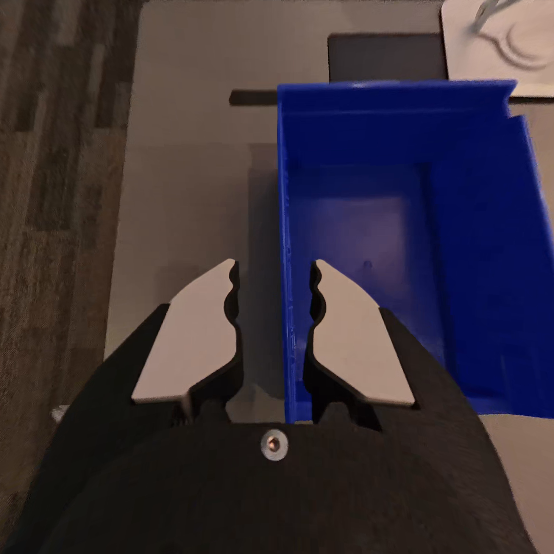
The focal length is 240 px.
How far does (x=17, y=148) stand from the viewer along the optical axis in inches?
43.97

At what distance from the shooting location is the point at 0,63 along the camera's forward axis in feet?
3.93

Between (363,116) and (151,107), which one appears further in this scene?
(151,107)

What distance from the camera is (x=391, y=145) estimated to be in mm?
276

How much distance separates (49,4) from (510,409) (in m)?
2.37

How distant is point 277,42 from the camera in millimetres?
340

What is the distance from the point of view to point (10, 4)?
4.156 feet

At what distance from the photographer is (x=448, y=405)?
0.201 feet

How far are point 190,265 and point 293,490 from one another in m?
0.27

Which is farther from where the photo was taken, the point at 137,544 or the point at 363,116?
the point at 363,116

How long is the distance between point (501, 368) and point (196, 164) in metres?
0.40

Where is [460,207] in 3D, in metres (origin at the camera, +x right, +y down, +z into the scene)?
(0.200, -0.077, 0.261)

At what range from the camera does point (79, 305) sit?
3.258 feet

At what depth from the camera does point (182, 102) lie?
322 millimetres

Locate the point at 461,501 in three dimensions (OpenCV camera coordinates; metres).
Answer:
(0.033, 0.040, 0.043)

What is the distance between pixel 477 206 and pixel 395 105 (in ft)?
0.42

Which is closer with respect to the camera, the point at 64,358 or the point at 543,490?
the point at 543,490

